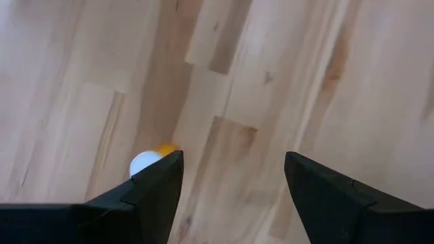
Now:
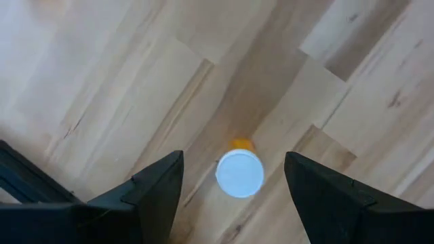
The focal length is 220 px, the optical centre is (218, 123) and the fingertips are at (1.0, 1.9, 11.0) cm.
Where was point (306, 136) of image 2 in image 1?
[214, 126]
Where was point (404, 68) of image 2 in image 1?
[264, 52]
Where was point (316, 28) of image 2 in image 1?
[192, 42]
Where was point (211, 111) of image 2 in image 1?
[134, 130]
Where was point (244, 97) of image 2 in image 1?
[156, 111]
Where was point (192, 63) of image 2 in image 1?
[107, 98]
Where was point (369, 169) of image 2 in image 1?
[270, 138]
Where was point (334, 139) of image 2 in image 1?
[236, 121]
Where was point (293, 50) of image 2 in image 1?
[180, 64]
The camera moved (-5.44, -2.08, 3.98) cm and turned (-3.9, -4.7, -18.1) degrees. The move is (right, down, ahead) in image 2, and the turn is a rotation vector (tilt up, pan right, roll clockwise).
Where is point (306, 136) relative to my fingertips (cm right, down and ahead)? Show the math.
In image 1: (214, 126)
Lens distortion: small
With the camera's turn undone = (214, 126) rotated by (3.9, 4.7, 18.1) degrees = (233, 113)
Shift in x = 233 - 306 = -73 px
Pixels from centre = 233 - 218 = 15 px
Depth = (focal length * move right - pixels from centre * move ahead) / shift = (220 * (-5.44) - 15 * 3.98) / (-73) = (-1196.8 - 59.7) / (-73) = -1256.5 / (-73) = 17.2 cm
Right of the camera = (x - centre x) * depth / focal length = (306 - 218) * 17.2 / 220 = 6.9 cm
Down from the camera = (y - centre y) * depth / focal length = (136 - 123) * 17.2 / 220 = 1.0 cm
Offset = (right, down, depth) - fingertips = (6.9, 1.0, 17.2) - (1.0, 1.9, 11.0) = (5.9, -0.9, 6.2) cm
Between the fingers? no
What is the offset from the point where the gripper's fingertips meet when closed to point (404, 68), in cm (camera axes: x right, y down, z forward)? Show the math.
In image 1: (264, 52)
Lens distortion: small
With the camera's turn undone = (264, 52) rotated by (3.9, 4.7, 18.1) degrees = (308, 55)
Shift in x = 308 - 404 = -96 px
Pixels from centre = 308 - 218 = 90 px
Depth = (focal length * move right - pixels from centre * move ahead) / shift = (220 * (-5.44) - 90 * 3.98) / (-96) = (-1196.8 - 358.2) / (-96) = -1555 / (-96) = 16.2 cm
Right of the camera ≈ 13.9 cm
Down from the camera ≈ -4.2 cm
Offset = (right, down, depth) - fingertips = (13.9, -4.2, 16.2) - (1.0, 1.9, 11.0) = (12.9, -6.1, 5.2) cm
Between the fingers? no
